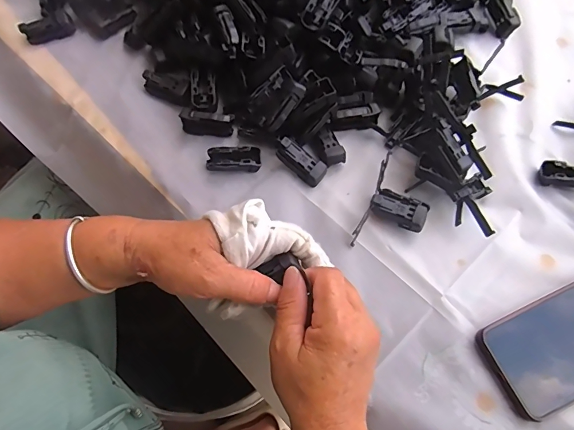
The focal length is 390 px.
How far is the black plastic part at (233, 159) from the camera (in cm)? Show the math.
Opposite edges: (206, 160), (261, 160)
Actual size ~ 4.9 cm
Apparent size = 261 - 206 = 55 px
Distance from the camera = focal length * actual size / apparent size = 390 * 4.9 / 55 = 34.7 cm
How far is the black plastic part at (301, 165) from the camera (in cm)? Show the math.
Opposite edges: (277, 143), (322, 178)
Actual size ~ 5.1 cm
Apparent size = sqrt((322 - 277)**2 + (178 - 143)**2) = 57 px
Distance from the camera = focal length * actual size / apparent size = 390 * 5.1 / 57 = 34.9 cm
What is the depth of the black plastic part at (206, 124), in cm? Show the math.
Opposite edges: (181, 120), (233, 128)
Actual size ~ 4.9 cm
Apparent size = sqrt((233 - 181)**2 + (128 - 120)**2) = 53 px
Distance from the camera = focal length * actual size / apparent size = 390 * 4.9 / 53 = 36.1 cm
